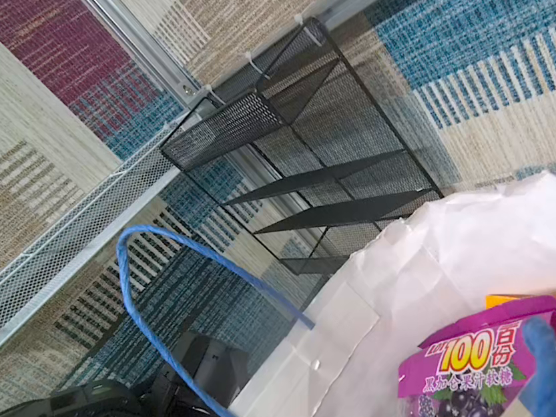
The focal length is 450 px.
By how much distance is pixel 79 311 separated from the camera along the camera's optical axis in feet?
2.631

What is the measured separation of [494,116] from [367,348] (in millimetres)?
359

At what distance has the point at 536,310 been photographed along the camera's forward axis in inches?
10.13

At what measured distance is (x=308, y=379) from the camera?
1.010 feet

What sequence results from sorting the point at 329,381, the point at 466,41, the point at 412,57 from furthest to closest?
the point at 412,57 → the point at 466,41 → the point at 329,381

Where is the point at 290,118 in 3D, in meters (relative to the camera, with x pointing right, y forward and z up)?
(0.020, 0.527, 0.090)

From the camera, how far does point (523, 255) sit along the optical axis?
27.1 cm

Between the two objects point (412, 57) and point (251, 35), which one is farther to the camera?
point (251, 35)

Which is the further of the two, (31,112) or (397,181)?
(31,112)

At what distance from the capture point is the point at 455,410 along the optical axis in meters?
0.258

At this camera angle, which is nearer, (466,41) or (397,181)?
(466,41)

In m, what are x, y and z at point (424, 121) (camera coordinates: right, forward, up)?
(0.202, 0.611, 0.113)

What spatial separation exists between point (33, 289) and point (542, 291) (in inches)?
27.20

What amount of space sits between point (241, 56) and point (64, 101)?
0.280 meters

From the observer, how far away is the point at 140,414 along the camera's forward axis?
44.2cm

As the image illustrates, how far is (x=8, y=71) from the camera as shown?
0.813m

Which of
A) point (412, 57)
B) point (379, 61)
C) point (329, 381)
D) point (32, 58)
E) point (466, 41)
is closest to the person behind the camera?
point (329, 381)

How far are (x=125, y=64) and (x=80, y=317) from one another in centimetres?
39.4

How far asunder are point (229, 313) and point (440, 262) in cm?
65.0

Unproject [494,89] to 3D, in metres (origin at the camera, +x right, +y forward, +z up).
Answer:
(0.255, 0.510, 0.135)

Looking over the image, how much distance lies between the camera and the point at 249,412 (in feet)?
0.986

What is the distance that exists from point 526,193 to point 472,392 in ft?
0.398

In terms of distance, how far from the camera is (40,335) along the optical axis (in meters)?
0.774
